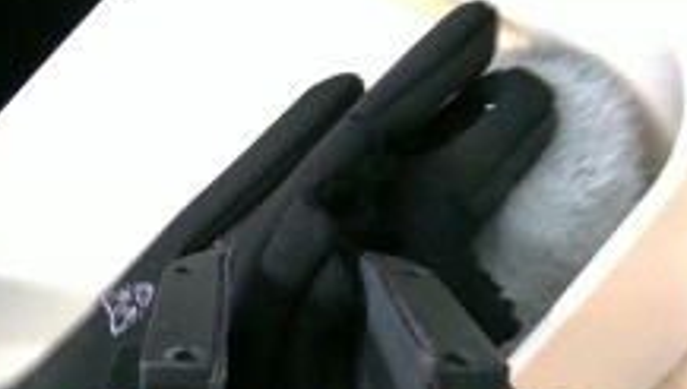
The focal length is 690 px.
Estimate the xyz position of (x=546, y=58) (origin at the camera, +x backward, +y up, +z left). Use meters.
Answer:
(-0.162, 0.029, -0.043)

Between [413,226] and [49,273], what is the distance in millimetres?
191

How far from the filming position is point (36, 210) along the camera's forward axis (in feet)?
0.846

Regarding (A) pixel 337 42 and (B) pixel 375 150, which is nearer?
(B) pixel 375 150

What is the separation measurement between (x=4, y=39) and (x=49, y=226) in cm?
44.5

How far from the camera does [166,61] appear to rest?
0.261m

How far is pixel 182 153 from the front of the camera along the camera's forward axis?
0.281 metres

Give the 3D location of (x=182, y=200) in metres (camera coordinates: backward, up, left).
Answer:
(-0.292, -0.003, 0.070)

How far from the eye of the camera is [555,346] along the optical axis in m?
0.110

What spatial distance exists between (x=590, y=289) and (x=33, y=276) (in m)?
0.229

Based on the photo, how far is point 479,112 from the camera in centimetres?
15.7

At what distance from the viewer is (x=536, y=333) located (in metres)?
0.110

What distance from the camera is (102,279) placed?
29.0cm

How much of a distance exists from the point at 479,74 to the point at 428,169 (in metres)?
0.025

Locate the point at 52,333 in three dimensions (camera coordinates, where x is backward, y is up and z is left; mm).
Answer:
(-287, -62, 129)

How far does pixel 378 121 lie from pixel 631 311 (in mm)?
61

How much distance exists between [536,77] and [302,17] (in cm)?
12.8

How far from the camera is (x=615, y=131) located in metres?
0.146

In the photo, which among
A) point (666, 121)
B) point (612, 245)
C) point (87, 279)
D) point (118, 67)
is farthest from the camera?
point (87, 279)

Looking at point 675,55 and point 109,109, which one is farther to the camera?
point 109,109

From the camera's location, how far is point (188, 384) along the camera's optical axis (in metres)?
0.069

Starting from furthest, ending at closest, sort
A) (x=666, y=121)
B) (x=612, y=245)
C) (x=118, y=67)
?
(x=118, y=67) → (x=666, y=121) → (x=612, y=245)
